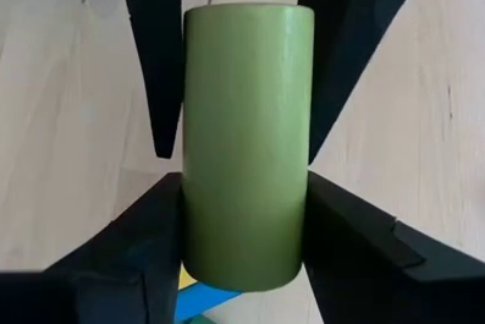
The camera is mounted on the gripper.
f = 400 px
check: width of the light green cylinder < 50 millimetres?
Yep.

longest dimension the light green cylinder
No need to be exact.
Approx. 60 millimetres.

